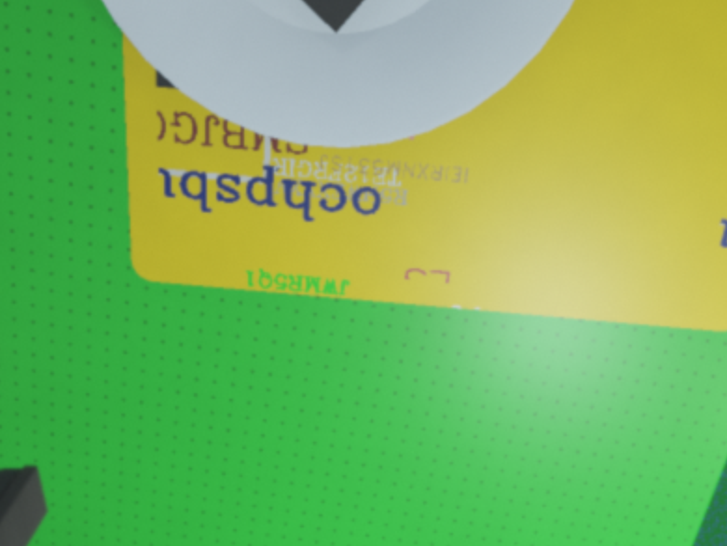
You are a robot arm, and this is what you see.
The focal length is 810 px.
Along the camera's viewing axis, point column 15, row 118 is 41 centimeters out.
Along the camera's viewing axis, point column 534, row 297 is 43 centimeters out.
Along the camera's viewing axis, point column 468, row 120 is 40 centimeters out.
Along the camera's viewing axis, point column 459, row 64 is 38 centimeters out.
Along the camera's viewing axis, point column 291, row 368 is 45 centimeters out.
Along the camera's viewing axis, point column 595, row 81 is 39 centimeters out.
